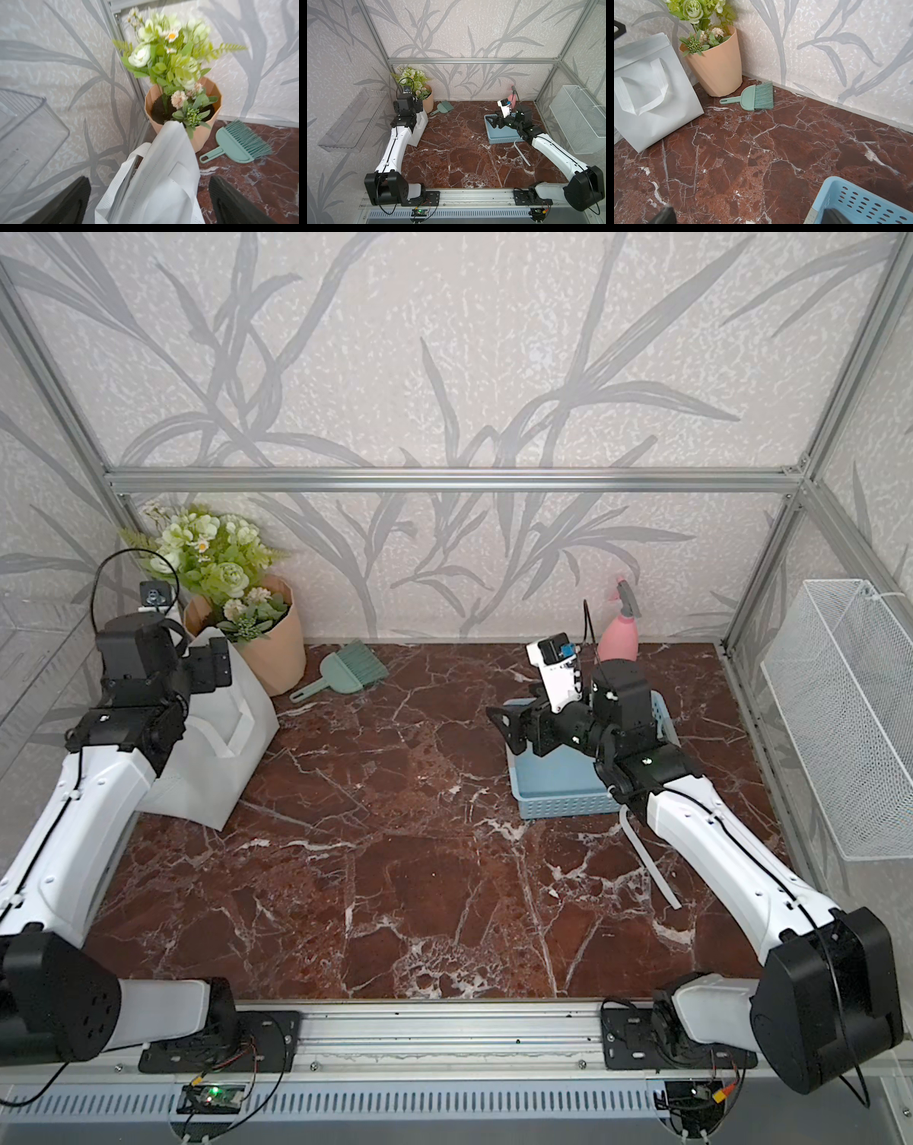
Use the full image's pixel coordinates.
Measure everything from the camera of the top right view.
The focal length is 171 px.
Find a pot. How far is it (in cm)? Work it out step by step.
Position in the image: (719, 69)
Endpoints: (693, 73), (740, 55)
Size in pixels = √((740 − 693)² + (73 − 55)²) = 50 px
Actual size ≈ 17.0 cm
Depth = focal length × actual size / size in pixels = 171 × 17.0 / 50 = 58.1 cm
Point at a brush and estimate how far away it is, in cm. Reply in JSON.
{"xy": [756, 100], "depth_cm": 57.8}
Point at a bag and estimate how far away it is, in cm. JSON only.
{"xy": [653, 119], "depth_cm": 50.7}
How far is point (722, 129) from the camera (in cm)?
53.8
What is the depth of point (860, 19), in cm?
37.0
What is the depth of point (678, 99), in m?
0.52
